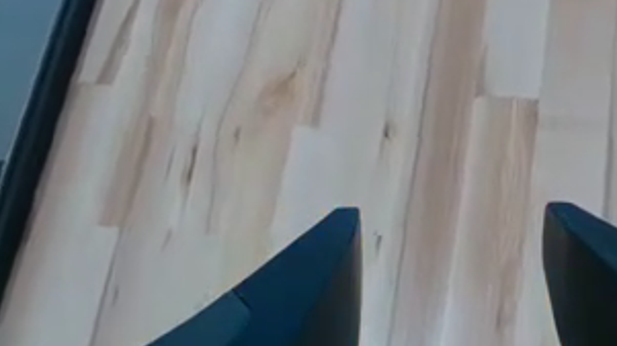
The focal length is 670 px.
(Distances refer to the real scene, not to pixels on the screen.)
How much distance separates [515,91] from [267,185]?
18.7cm

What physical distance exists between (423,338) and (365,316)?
1.59 inches

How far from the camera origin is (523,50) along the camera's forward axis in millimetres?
425

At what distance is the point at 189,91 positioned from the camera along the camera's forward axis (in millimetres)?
540

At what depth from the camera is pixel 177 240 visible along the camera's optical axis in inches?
19.99

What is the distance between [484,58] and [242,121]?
187 millimetres

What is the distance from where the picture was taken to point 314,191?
0.467m

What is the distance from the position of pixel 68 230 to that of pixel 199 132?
0.134 m

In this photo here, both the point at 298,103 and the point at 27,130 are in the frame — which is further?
the point at 27,130

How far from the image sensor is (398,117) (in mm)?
453

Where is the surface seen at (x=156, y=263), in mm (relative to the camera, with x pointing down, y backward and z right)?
(65, -510, -109)

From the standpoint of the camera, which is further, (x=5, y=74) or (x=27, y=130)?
(x=5, y=74)

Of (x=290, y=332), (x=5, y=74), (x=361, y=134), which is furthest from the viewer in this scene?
(x=5, y=74)

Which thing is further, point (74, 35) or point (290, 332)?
point (74, 35)

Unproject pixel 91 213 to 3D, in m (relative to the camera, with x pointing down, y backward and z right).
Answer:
(0.031, -0.550, -0.169)

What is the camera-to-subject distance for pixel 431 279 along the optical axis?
1.363 ft

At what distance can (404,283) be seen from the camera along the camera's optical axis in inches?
16.64

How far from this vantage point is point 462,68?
0.441 metres

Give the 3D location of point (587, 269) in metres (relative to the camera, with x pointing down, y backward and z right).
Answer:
(0.012, -0.083, 0.036)

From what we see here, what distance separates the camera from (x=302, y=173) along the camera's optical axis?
476mm

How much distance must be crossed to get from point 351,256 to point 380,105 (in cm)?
37.8

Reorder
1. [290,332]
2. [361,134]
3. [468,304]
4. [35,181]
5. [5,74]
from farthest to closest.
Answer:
[5,74], [35,181], [361,134], [468,304], [290,332]

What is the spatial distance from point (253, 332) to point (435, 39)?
0.415m
